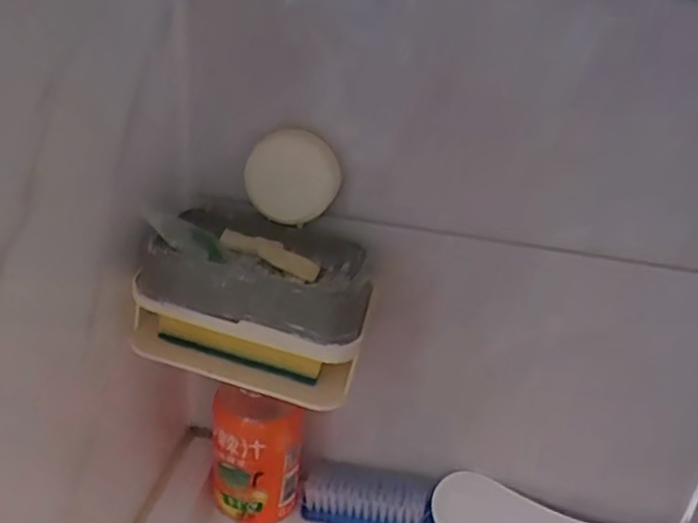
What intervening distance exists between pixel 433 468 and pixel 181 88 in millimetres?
319

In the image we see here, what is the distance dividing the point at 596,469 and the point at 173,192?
1.131ft

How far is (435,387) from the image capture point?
46.9 centimetres

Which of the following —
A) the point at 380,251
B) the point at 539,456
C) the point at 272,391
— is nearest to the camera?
the point at 272,391

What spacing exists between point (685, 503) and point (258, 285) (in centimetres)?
33.4

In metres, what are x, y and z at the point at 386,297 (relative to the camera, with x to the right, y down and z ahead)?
(0.024, 0.023, 0.443)

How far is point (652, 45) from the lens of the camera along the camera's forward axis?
0.331 metres

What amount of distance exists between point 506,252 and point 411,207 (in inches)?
2.51

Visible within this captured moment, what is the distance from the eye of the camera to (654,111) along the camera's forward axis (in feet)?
1.225

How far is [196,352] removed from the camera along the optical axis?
1.310ft

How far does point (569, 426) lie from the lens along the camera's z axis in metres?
0.470

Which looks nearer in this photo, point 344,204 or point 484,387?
point 344,204

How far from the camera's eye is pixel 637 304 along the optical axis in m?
0.417

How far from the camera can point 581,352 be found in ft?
1.436

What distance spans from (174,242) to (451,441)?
0.829 feet

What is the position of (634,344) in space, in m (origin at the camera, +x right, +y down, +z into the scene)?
(0.175, 0.051, 0.430)

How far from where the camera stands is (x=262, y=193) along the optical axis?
40.8 cm

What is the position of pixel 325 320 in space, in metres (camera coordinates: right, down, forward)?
(-0.012, 0.031, 0.355)

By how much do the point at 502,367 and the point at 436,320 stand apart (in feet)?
0.175

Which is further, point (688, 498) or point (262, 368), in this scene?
point (688, 498)

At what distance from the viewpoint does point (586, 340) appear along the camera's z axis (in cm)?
43.2

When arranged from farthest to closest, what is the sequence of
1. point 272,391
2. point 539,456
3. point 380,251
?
point 539,456 > point 380,251 > point 272,391

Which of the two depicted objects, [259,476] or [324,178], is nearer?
[324,178]
